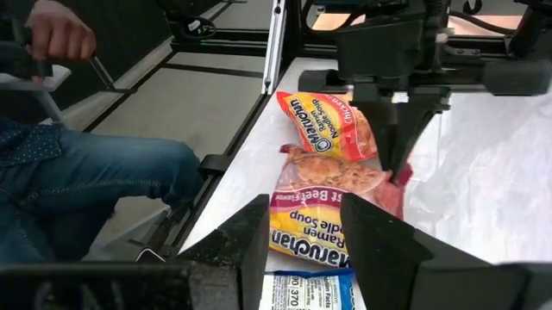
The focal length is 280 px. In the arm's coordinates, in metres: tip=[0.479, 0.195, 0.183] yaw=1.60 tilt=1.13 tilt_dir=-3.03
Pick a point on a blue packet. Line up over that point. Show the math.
Blue packet: at (315, 292)
Going straight down, the gripper lands: below the picture
Gap right in the picture ≈ -0.007 m
Gap up in the picture ≈ 0.011 m
Picture right, in the arm's axes = (cos(yaw), sin(yaw)) = (cos(1.60), sin(1.60)) = (-0.029, 1.000)
Picture up, in the arm's axes = (-sin(yaw), cos(yaw)) = (-1.000, -0.029)
Move = gap right × picture right + gap up × picture up = -0.007 × (-0.029, 1.000) + 0.011 × (-1.000, -0.029) = (-0.011, -0.007) m
New position = tip + move = (0.479, 0.195) + (-0.011, -0.007) = (0.468, 0.188) m
Distance to move = √((-0.011)² + (-0.007)²) = 0.013 m
Lined up before the move (within 0.02 m)? 0.013 < 0.02, so yes
